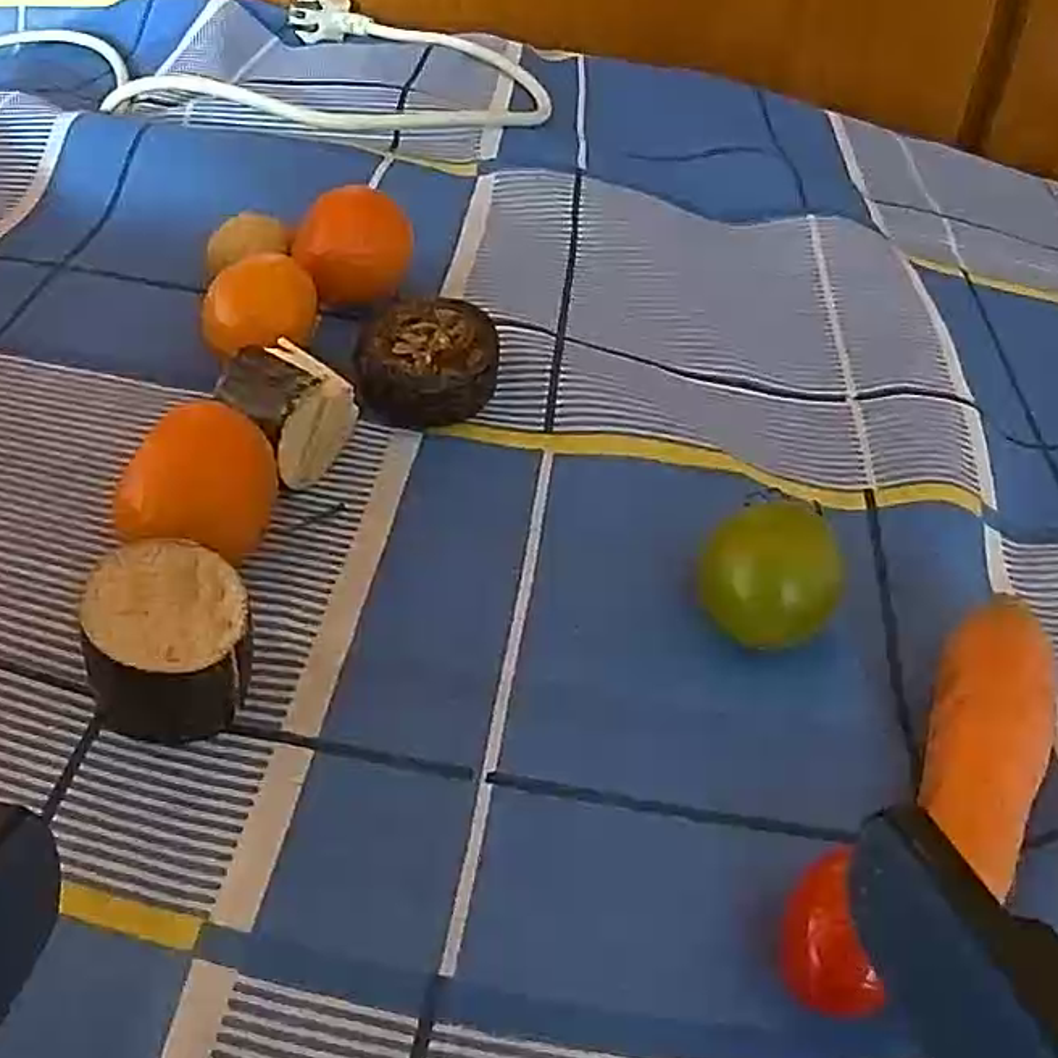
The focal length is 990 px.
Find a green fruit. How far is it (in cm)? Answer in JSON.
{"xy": [771, 574], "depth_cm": 20.4}
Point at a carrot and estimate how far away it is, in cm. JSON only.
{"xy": [995, 670], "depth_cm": 18.5}
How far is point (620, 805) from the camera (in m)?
0.18
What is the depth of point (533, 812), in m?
0.18
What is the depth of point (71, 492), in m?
0.23
